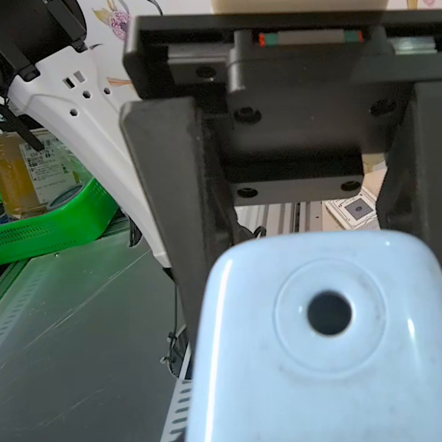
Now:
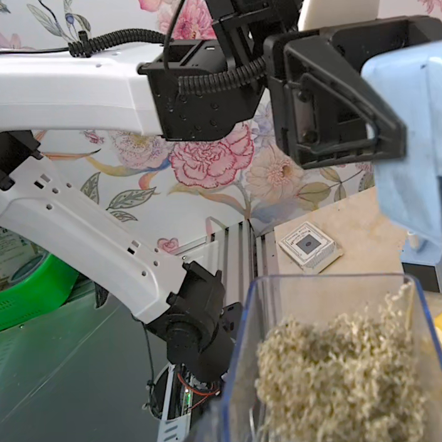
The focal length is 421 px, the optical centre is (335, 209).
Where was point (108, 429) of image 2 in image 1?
[123, 377]
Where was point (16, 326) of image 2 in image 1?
[52, 254]
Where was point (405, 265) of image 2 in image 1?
out of view
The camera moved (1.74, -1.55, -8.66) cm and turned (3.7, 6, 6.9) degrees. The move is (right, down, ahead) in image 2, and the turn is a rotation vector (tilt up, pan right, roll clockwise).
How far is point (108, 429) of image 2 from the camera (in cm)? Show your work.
Match in image 1: (123, 377)
Lens distortion: small, but non-square pixels can throw off triangulation
Estimated depth ≈ 57.6 cm
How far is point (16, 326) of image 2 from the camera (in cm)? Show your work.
Match in image 1: (52, 254)
Lens distortion: small, but non-square pixels can throw off triangulation
Estimated depth ≈ 84.4 cm
